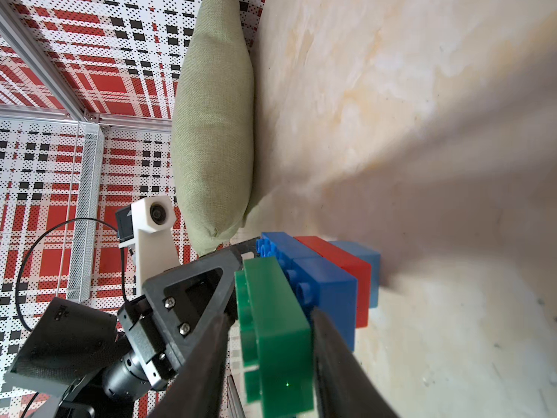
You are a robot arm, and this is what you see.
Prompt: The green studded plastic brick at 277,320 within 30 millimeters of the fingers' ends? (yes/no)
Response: Yes.

